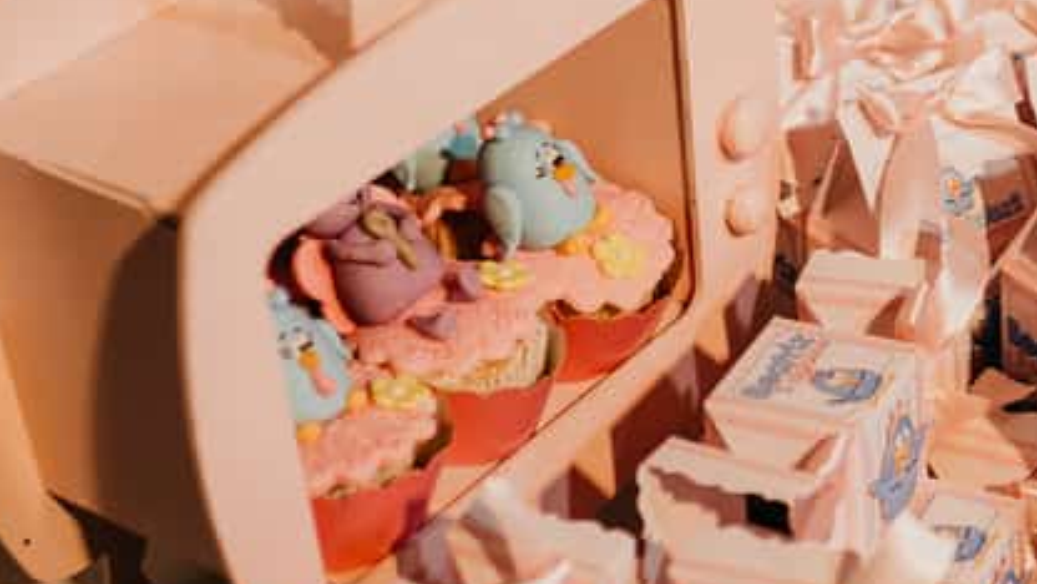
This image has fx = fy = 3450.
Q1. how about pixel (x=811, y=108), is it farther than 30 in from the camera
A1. yes

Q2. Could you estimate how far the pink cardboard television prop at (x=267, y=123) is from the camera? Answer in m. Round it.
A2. about 0.90 m

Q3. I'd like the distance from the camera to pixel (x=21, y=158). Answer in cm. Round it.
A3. about 92 cm

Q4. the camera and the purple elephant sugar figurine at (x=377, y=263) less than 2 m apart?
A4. yes

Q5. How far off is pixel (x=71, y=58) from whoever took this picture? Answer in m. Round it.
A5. about 0.96 m

